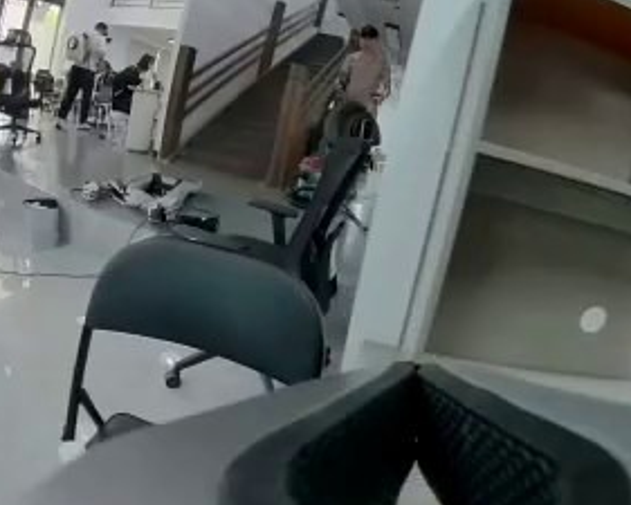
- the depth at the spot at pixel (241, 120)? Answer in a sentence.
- From the lens, the spot at pixel (241, 120) is about 3.99 m away.
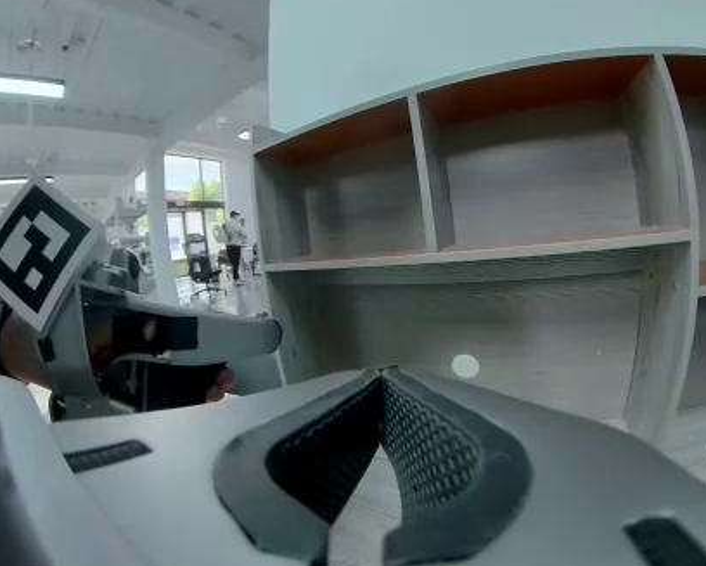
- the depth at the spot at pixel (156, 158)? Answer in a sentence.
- From the lens, the spot at pixel (156, 158) is about 2.97 m away.
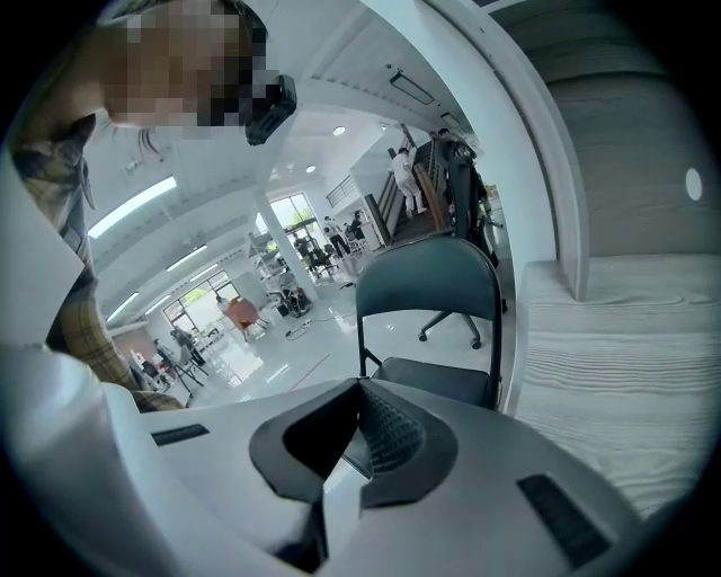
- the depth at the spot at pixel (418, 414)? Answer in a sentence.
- From the lens, the spot at pixel (418, 414) is about 0.06 m away.
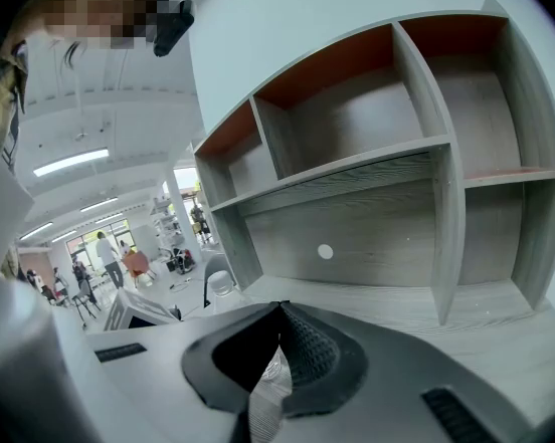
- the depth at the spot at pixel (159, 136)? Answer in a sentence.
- From the lens, the spot at pixel (159, 136) is about 2.23 m away.
